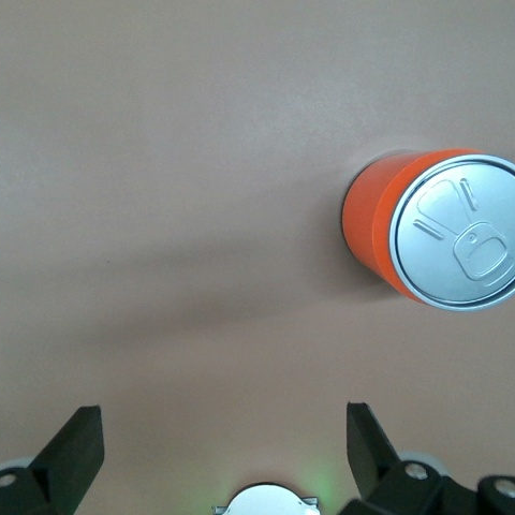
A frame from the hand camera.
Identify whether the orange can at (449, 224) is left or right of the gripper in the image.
right
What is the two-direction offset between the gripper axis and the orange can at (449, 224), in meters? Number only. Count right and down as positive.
[0.214, -0.064]
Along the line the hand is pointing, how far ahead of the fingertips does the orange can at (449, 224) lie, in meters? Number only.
0.265
